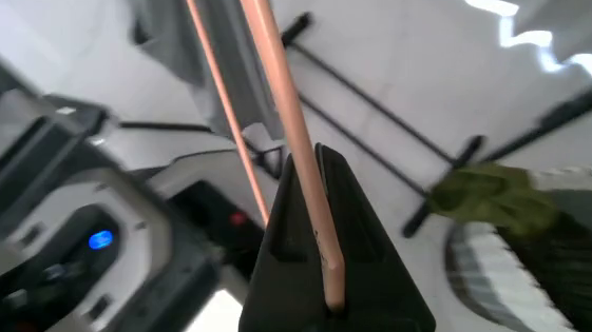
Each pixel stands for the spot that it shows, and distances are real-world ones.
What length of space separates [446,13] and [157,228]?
1.30m

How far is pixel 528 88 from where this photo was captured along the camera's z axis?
1.17 metres

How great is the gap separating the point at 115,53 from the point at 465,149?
1.28 metres

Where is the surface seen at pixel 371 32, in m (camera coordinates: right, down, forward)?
(0.275, -0.486, 1.243)

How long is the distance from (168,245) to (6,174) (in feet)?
0.62

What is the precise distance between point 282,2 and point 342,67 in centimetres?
35.9

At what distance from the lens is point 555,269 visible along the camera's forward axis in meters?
0.96

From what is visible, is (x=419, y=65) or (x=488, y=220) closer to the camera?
(x=488, y=220)

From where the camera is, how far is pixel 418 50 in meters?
1.22

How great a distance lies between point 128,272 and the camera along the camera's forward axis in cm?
32.5

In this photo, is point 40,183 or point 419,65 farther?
point 419,65

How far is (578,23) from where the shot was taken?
1069 millimetres

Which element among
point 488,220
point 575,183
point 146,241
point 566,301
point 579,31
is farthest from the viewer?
point 579,31

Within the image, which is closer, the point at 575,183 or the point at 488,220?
the point at 488,220

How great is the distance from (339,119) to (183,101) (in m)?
0.54

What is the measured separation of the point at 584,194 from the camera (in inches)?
29.81

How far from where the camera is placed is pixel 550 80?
117.6 centimetres

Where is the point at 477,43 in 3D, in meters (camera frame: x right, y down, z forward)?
(0.642, -0.433, 1.220)

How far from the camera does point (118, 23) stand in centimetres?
127.6

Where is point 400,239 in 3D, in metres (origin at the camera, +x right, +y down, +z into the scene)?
(0.313, 0.223, 1.035)

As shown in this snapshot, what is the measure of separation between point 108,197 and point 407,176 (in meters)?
0.93

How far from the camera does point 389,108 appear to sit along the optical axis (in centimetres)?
116.1

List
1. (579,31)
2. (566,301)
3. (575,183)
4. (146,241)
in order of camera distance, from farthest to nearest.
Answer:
(579,31)
(566,301)
(575,183)
(146,241)
